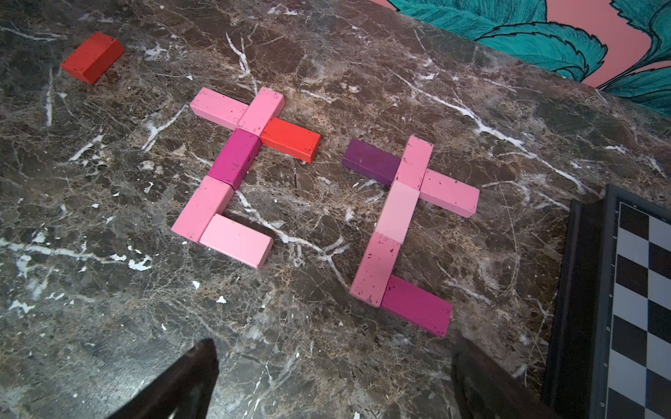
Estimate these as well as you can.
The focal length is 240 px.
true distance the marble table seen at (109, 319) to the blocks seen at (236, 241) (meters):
0.12
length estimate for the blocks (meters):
0.06
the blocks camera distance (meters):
0.22
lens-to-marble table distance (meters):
0.20
